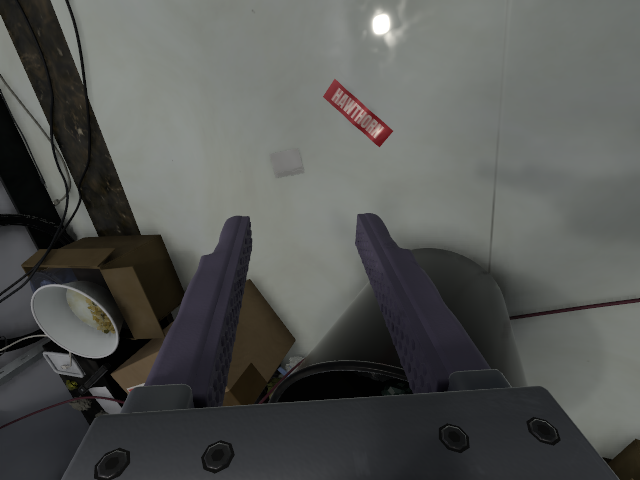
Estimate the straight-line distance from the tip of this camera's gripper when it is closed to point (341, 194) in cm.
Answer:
38.9

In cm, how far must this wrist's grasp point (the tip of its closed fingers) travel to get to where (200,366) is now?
9.6

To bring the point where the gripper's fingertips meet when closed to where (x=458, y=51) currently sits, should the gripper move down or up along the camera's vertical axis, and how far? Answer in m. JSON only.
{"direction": "up", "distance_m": 0.220}

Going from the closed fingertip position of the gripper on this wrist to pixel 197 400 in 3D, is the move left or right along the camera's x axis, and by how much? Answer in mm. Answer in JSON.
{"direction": "left", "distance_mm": 19}

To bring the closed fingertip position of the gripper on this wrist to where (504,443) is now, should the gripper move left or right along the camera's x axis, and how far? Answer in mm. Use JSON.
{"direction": "right", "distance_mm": 37}

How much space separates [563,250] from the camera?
1.500 ft

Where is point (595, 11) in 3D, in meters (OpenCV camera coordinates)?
(0.281, -0.233, 0.349)

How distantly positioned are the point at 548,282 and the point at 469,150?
22.0 cm

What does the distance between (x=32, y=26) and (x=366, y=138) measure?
2.233 feet

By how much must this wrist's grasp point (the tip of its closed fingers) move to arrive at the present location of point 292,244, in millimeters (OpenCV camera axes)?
(-43, 13, 463)

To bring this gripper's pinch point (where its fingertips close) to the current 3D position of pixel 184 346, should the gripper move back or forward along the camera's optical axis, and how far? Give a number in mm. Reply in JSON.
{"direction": "back", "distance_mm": 83}

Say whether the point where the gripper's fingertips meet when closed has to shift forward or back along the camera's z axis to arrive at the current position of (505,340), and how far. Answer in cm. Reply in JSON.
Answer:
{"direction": "forward", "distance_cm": 19.7}

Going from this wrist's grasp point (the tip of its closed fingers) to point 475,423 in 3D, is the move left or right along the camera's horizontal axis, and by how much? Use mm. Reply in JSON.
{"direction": "right", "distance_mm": 34}

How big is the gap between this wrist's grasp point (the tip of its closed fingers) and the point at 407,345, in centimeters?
8.5

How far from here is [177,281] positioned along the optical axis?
801 millimetres

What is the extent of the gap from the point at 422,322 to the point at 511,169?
0.423m

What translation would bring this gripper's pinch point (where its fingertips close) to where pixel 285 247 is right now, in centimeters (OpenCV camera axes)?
(-5.7, 1.9, 47.2)

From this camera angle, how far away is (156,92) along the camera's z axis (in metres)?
0.603

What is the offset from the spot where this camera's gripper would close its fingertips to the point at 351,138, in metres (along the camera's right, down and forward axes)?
(0.054, -0.144, 0.335)

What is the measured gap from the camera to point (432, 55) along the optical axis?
1.379 feet
